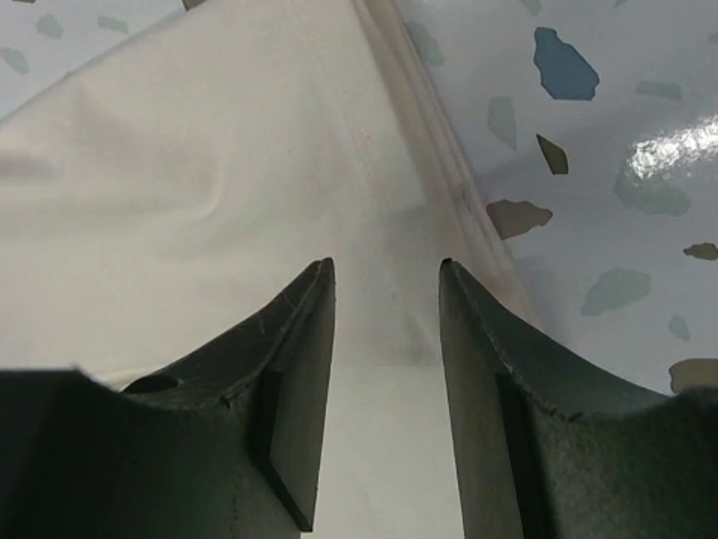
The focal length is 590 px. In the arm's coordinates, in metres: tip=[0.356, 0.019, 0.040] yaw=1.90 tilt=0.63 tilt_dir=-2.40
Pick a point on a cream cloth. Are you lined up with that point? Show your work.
Cream cloth: pixel (266, 135)
Going straight down, the gripper lands at: (413, 237)
Gap right in the picture ~ -0.043 m
Gap up in the picture ~ 0.028 m
Picture right, in the arm's axes = (cos(yaw), sin(yaw)) = (cos(1.90), sin(1.90)) = (-0.323, 0.946)
Picture up, in the arm's axes = (-sin(yaw), cos(yaw)) = (-0.946, -0.323)
Move = gap right * picture right + gap up * picture up = -0.043 * (-0.323, 0.946) + 0.028 * (-0.946, -0.323) = (-0.013, -0.050) m
New position = tip + move = (0.356, 0.019) + (-0.013, -0.050) = (0.343, -0.031) m
Distance to move = sqrt((-0.013)**2 + (-0.050)**2) = 0.052 m
Lined up (within 0.02 m)? 0.052 >= 0.02, so no
